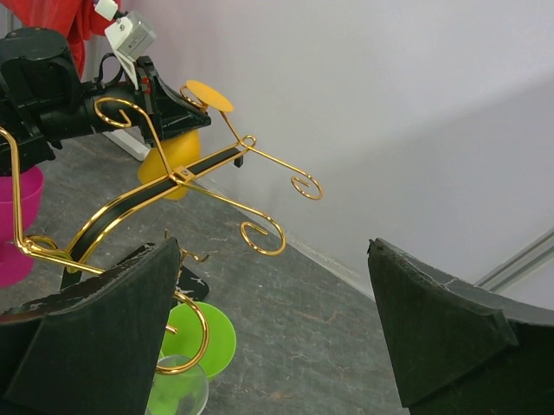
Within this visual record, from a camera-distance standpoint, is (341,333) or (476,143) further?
(341,333)

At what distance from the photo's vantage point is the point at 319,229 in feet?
2.512

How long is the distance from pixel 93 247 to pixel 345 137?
0.507 meters

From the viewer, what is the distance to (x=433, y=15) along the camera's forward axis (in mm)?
517

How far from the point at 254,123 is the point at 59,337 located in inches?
25.63

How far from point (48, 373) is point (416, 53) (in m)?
0.624

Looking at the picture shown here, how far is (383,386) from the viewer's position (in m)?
0.624

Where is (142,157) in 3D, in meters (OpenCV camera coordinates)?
(-0.294, -0.112, 0.738)

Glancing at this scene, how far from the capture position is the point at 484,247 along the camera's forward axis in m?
0.681

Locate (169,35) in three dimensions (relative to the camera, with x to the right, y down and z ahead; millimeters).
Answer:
(-212, -340, 660)

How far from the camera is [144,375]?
109mm

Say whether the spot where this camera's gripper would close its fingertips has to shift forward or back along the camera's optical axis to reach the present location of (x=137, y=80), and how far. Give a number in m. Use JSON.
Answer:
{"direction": "forward", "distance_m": 0.245}

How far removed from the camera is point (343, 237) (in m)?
0.760

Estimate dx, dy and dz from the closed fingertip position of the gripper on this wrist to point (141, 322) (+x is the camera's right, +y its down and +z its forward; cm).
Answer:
(-4.1, 1.9, -4.4)

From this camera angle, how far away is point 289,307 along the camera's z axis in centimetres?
65.7

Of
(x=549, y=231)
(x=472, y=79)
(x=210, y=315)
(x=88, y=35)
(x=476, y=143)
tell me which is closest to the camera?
(x=210, y=315)

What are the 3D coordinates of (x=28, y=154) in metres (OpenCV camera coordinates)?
(-0.271, -0.059, 0.365)

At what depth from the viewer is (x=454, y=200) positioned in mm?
647

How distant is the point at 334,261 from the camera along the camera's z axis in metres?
0.798

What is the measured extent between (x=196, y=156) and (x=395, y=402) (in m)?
0.560

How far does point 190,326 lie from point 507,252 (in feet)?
2.067

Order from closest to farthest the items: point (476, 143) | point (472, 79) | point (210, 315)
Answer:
point (210, 315)
point (472, 79)
point (476, 143)

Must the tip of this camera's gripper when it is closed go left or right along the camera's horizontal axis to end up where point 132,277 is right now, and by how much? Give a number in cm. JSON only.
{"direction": "left", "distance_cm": 4.1}

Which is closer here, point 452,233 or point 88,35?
point 88,35

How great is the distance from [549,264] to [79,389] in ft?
2.522

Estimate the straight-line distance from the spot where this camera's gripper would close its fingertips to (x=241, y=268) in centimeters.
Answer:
53.5

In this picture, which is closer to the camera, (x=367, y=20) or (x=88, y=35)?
(x=88, y=35)
